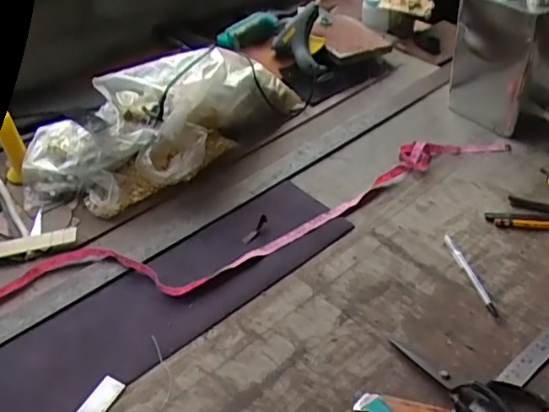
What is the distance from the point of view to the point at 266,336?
2.311ft

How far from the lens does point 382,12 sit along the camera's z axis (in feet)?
4.367

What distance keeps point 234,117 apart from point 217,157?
0.114m

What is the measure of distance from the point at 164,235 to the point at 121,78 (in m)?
0.332

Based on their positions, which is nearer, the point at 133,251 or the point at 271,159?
the point at 133,251

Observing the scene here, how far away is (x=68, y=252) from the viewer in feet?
2.769

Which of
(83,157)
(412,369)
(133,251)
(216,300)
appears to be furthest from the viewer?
(83,157)

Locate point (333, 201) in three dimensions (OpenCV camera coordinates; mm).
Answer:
(97, -8, 883)

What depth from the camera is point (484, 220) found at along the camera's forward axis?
82.2 centimetres

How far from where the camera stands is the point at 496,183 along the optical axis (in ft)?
2.868

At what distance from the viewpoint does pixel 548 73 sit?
0.994 m

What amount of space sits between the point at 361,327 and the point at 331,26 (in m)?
0.841

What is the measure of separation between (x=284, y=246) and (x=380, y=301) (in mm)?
175

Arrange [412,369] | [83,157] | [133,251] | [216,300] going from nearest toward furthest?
[412,369] < [216,300] < [133,251] < [83,157]

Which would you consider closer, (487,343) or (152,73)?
(487,343)

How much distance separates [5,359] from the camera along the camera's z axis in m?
0.727

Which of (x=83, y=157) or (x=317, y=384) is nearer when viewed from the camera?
(x=317, y=384)

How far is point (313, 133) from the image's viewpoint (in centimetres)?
107.8

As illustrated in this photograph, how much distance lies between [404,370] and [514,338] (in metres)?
0.149

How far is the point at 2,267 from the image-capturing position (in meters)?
0.847

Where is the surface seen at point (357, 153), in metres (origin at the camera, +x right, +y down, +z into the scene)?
(0.148, -0.094, 0.957)

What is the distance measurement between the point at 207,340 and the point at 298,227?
0.227 metres

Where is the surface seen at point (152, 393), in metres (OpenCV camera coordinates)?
(-0.146, 0.225, 0.662)
